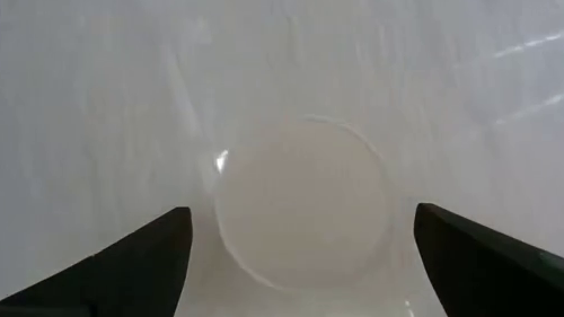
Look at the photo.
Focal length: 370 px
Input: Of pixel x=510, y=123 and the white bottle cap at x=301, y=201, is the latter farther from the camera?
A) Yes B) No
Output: B
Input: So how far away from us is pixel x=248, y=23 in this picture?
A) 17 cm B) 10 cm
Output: A
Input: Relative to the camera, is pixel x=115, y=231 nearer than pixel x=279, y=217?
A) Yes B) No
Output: B
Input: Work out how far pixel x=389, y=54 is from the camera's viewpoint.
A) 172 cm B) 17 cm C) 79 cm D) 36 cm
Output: B
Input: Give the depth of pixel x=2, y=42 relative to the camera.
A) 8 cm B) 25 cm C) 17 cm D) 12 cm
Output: C
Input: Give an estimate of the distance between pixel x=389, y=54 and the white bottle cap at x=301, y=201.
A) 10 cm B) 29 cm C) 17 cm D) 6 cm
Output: A
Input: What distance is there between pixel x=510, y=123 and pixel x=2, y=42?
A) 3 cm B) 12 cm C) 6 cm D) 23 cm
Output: D
